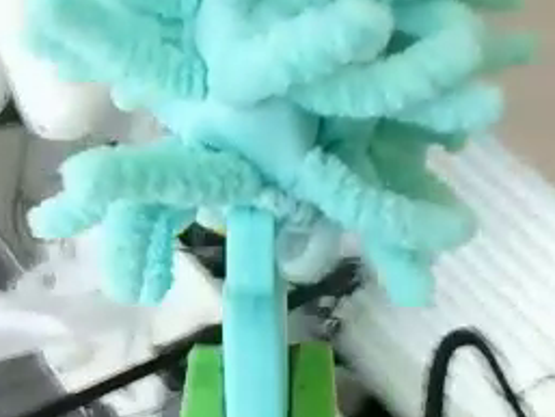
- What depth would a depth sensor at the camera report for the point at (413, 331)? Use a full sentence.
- The camera sees the point at (413, 331) at a depth of 1082 millimetres.
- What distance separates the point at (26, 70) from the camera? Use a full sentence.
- The camera sees the point at (26, 70) at a depth of 886 millimetres.
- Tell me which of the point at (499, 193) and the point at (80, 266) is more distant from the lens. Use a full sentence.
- Comparing the point at (499, 193) with the point at (80, 266), the object at greater depth is the point at (80, 266).
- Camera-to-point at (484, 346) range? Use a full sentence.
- From the look of it, the point at (484, 346) is 989 millimetres from the camera.
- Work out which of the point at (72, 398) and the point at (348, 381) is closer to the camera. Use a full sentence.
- The point at (72, 398) and the point at (348, 381) differ in depth, and the closer of them is the point at (72, 398).
